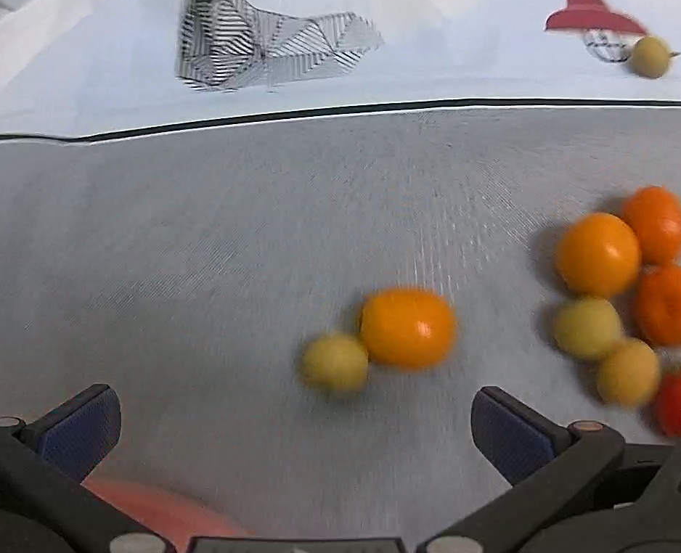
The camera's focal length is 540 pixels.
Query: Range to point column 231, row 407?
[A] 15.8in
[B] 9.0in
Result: [B] 9.0in
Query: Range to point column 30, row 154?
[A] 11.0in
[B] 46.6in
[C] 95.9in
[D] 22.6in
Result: [A] 11.0in
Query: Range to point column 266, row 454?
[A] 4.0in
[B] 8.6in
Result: [B] 8.6in
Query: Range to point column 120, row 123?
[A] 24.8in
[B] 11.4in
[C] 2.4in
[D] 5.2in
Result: [B] 11.4in
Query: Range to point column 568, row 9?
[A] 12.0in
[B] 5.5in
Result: [A] 12.0in
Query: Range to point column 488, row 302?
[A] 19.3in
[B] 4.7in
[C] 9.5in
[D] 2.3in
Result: [C] 9.5in
